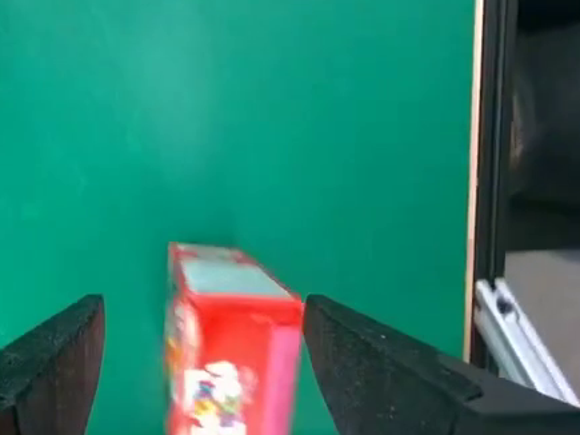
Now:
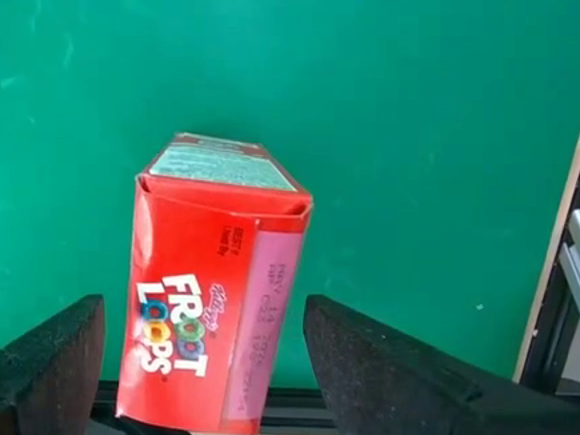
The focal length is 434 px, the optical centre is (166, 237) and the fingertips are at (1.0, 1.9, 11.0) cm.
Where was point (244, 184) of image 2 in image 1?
[257, 294]
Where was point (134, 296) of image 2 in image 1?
[182, 381]
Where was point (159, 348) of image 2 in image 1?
[206, 421]
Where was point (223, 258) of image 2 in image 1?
[250, 348]
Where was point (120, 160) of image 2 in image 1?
[125, 267]
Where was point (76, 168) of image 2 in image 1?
[89, 276]
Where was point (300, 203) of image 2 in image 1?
[296, 305]
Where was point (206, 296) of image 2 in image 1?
[240, 378]
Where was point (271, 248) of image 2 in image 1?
[282, 339]
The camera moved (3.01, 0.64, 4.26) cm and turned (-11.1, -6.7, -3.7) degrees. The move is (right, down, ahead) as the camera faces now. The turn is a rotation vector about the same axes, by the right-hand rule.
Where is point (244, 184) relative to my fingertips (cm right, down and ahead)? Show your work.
In image 1: (257, 294)
Lens distortion: small
Corrected for the turn = (257, 294) rotated by (11.1, 6.7, 3.7) degrees = (309, 218)
Parallax in x = 309 − 244 = 65 px
Pixels from centre = 309 − 166 = 143 px
Depth = (focal length × move right − pixels from centre × move ahead) ÷ parallax = (434 × 3.01 − 143 × 4.26) ÷ 65 = (1306.34 − 609.18) ÷ 65 = 697.16 ÷ 65 = 10.7 cm
Right of the camera = (x − centre x) × depth ÷ focal length = (244 − 166) × 10.7 ÷ 434 = 1.9 cm
Down from the camera = (y − centre y) × depth ÷ focal length = (184 − 237) × 10.7 ÷ 434 = -1.3 cm
Offset = (right, down, depth) − fingertips = (1.9, -1.3, 10.7) − (1.0, 1.9, 11.0) = (0.9, -3.2, -0.3) cm
Between the fingers? no
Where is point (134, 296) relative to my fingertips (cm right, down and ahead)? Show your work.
In image 1: (182, 381)
Lens distortion: small
Corrected for the turn = (182, 381) rotated by (11.1, 6.7, 3.7) degrees = (225, 295)
Parallax in x = 225 − 134 = 91 px
Pixels from centre = 225 − 166 = 59 px
Depth = (focal length × move right − pixels from centre × move ahead) ÷ parallax = (434 × 3.01 − 59 × 4.26) ÷ 91 = (1306.34 − 251.34) ÷ 91 = 1055 ÷ 91 = 11.6 cm
Right of the camera = (x − centre x) × depth ÷ focal length = (134 − 166) × 11.6 ÷ 434 = -0.9 cm
Down from the camera = (y − centre y) × depth ÷ focal length = (296 − 237) × 11.6 ÷ 434 = 1.6 cm
Offset = (right, down, depth) − fingertips = (-0.9, 1.6, 11.6) − (1.0, 1.9, 11.0) = (-1.9, -0.3, 0.6) cm
Between the fingers? maybe
